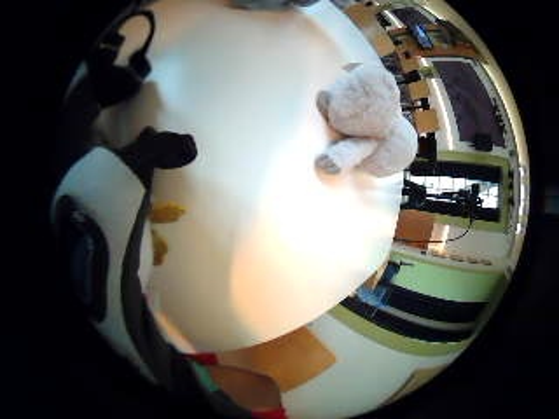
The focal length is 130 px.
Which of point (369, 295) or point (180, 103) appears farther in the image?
point (369, 295)

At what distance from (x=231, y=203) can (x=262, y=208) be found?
0.092 ft

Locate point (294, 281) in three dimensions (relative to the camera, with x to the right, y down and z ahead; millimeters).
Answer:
(13, 103, 151)

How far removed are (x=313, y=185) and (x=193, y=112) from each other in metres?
0.13

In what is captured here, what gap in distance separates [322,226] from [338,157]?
0.08 meters

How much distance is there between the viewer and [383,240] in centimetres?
29.2

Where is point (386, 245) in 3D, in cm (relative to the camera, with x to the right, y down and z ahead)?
(31.3, 13.3, 32.3)

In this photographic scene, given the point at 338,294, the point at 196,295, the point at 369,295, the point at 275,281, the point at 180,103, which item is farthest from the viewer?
the point at 369,295

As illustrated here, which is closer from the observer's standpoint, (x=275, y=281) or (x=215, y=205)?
(x=215, y=205)

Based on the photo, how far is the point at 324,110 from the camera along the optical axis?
0.13 meters

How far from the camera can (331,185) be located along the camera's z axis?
15.5 cm

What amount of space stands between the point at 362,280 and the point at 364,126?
1.114 feet

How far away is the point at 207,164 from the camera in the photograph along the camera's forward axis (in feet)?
0.29

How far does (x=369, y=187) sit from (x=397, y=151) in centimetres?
10.0

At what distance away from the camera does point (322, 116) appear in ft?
0.44

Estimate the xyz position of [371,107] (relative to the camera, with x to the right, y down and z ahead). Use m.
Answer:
(0.080, -0.086, 0.089)

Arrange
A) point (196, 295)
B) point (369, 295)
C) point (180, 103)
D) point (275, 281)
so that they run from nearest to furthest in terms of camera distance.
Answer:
point (180, 103) < point (196, 295) < point (275, 281) < point (369, 295)

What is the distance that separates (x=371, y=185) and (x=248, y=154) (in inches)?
8.42

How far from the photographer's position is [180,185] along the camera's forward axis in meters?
0.08

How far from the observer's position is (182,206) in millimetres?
82

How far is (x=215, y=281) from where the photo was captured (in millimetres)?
102

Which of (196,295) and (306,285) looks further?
(306,285)

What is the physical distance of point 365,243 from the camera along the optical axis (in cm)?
23.3
